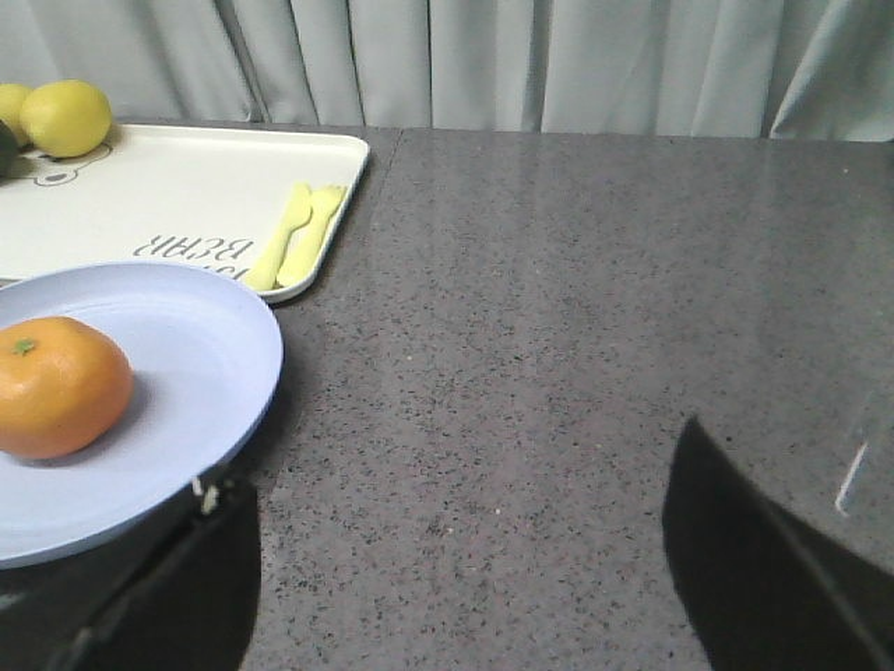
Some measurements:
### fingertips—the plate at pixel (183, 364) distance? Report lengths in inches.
13.5

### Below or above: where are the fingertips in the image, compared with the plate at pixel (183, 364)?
below

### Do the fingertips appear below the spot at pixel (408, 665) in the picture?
no

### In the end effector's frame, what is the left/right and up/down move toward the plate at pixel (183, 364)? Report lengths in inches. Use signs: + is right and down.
-6.4, 4.0

